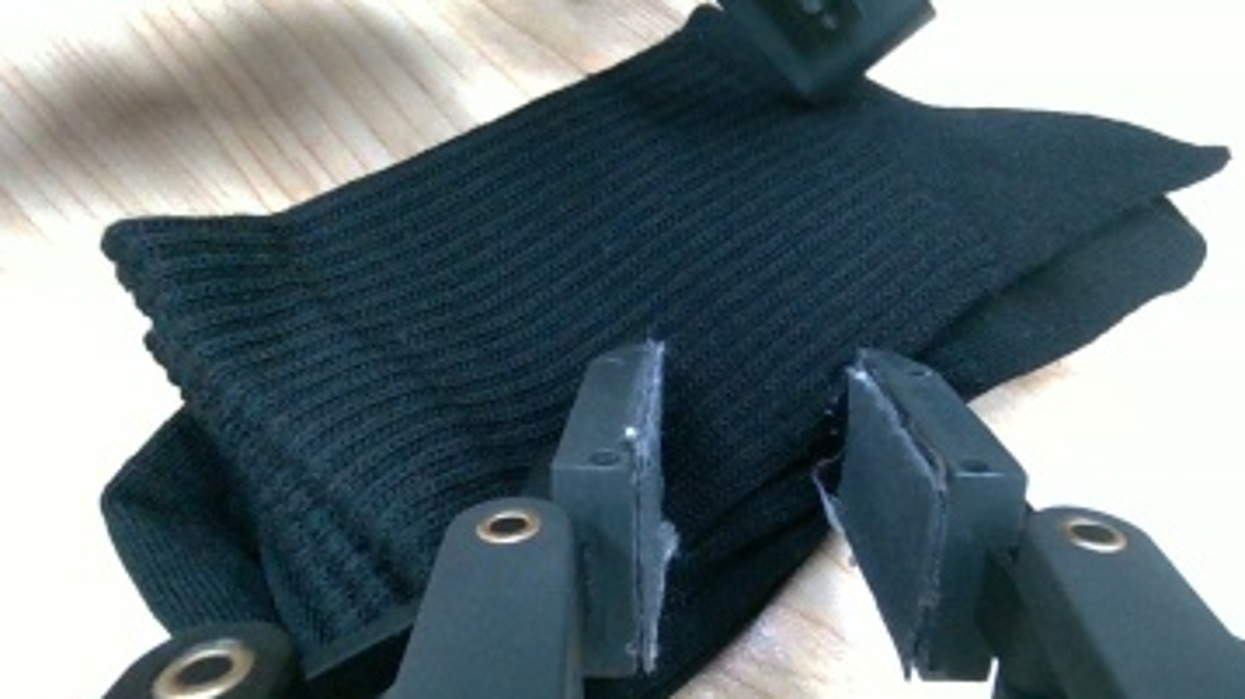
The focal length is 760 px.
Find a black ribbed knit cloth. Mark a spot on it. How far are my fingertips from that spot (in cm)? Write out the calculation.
Where the fingertips would meet: at (753, 429), depth ≈ 11.2 cm
Black ribbed knit cloth: at (714, 220), depth ≈ 11.8 cm
Ahead = object depth - fingertip depth = 11.8 - 11.2 = 0.6 cm
Right of the fingertips ≈ -0.6 cm
Down from the fingertips ≈ -3.2 cm
Straight-line distance = sqrt(ahead^2 + right^2 + down^2) = sqrt(0.6^2 + (-0.6)^2 + (-3.2)^2) = 3.3 cm
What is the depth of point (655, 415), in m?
0.087
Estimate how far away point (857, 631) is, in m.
0.107
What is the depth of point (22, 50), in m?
0.159
